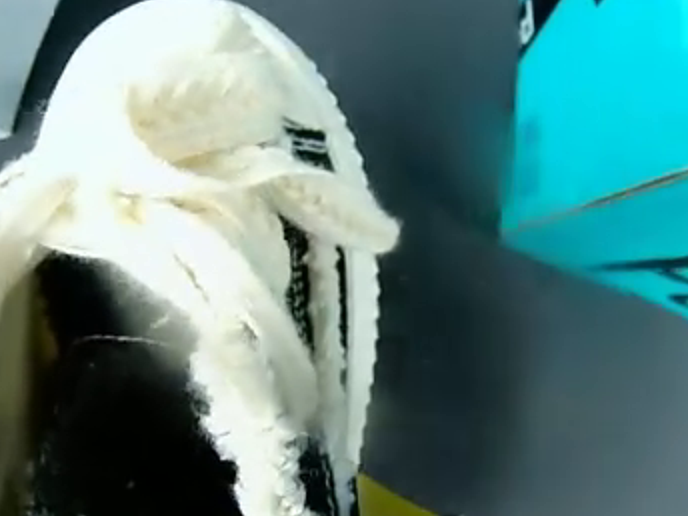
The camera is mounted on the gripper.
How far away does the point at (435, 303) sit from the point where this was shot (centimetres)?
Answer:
23.1 cm.
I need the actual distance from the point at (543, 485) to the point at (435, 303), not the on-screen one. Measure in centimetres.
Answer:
14.2 cm.
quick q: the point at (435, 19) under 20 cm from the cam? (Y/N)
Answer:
N.
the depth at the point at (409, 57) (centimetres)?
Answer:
24.2 cm.
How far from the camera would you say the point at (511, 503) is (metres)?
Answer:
0.222 m.
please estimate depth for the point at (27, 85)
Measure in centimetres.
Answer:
23.5 cm.
